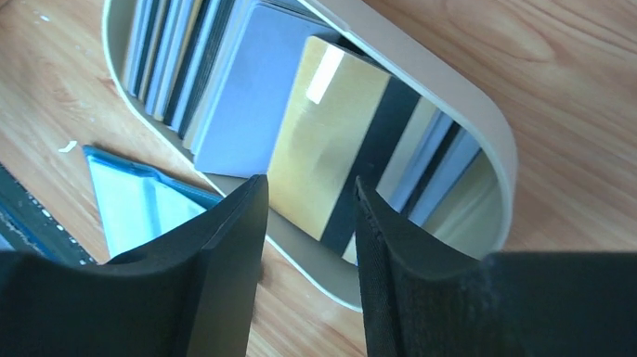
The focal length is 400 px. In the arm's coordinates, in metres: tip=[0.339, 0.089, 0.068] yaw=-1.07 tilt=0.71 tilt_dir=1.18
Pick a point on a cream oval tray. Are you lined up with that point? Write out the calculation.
Cream oval tray: at (473, 231)
Spot straight below the gripper: (324, 171)
Gap right in the image: about 0.058 m
Gap up in the image: about -0.013 m
Image right, in the arm's axes = (cos(yaw), sin(yaw)) = (cos(-1.07), sin(-1.07)) = (0.480, -0.877)
Image up, in the arm's axes = (-sin(yaw), cos(yaw)) = (0.877, 0.480)
Move = gap right * image right + gap up * image up = 0.058 * (0.480, -0.877) + (-0.013) * (0.877, 0.480) = (0.016, -0.057) m
Goal = tip + move = (0.339, 0.089) + (0.016, -0.057) = (0.355, 0.032) m
Length of the move = sqrt(0.016^2 + (-0.057)^2) = 0.059 m
Lined up (within 0.02 m)? 0.059 >= 0.02, so no
